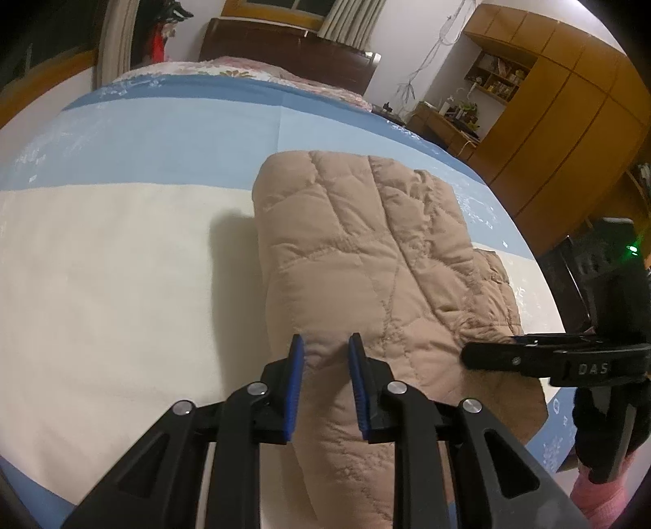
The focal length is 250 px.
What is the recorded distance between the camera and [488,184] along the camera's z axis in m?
1.657

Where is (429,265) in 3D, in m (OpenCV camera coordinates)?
(0.077, -0.008, 0.171)

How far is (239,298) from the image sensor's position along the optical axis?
20.6cm

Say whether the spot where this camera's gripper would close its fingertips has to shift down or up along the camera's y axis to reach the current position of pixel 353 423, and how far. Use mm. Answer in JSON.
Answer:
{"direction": "down", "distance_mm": 42}

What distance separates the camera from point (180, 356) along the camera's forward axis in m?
0.161

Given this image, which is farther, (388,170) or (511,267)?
(511,267)

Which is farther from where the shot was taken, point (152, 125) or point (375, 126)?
point (375, 126)

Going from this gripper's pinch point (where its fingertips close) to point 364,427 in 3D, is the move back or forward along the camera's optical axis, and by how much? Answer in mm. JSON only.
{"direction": "back", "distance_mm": 68}

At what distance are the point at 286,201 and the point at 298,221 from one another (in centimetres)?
2.3

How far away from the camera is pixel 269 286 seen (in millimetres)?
159

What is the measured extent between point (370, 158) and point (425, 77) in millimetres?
3209

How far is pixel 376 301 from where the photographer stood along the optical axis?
0.148 meters

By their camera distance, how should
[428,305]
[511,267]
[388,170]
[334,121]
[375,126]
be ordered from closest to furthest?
[428,305] → [388,170] → [511,267] → [334,121] → [375,126]

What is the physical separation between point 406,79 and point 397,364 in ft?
10.694

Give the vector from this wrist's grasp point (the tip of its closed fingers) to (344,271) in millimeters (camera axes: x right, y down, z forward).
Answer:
(12, -38, 24)

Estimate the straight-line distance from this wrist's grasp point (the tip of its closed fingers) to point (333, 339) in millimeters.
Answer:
5

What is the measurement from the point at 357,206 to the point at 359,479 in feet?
0.584

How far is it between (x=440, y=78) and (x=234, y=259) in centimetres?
340.1

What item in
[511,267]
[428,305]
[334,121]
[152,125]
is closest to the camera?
[428,305]

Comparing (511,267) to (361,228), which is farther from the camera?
(511,267)

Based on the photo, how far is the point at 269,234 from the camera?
169mm

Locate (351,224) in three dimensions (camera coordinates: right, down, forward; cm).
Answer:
(1.9, -3.6, 17.1)

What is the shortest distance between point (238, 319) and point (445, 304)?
6.38 inches

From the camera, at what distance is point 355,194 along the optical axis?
18.4cm

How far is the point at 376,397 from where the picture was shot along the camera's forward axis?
7.2cm

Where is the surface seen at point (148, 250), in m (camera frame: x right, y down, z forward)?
(-0.169, -0.025, 0.196)

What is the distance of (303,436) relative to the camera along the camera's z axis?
11.8 cm
